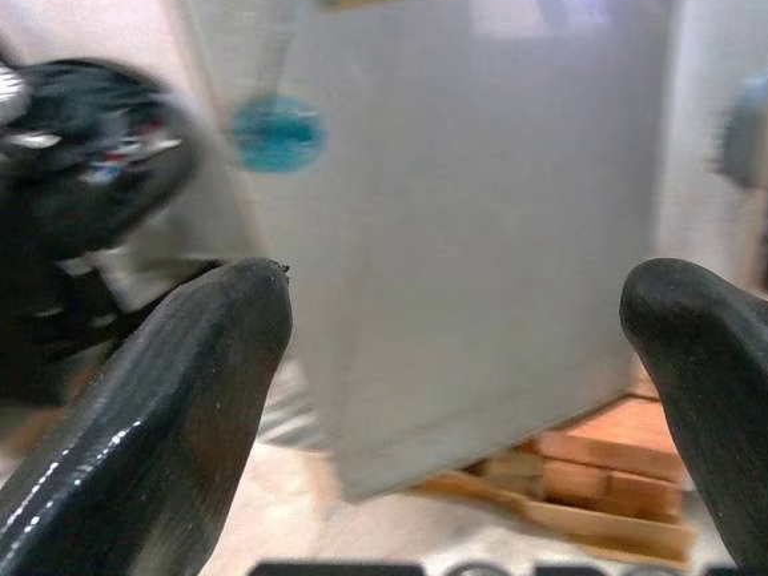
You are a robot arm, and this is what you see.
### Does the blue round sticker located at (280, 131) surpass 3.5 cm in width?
yes

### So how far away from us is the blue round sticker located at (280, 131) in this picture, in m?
0.440 m, roughly.

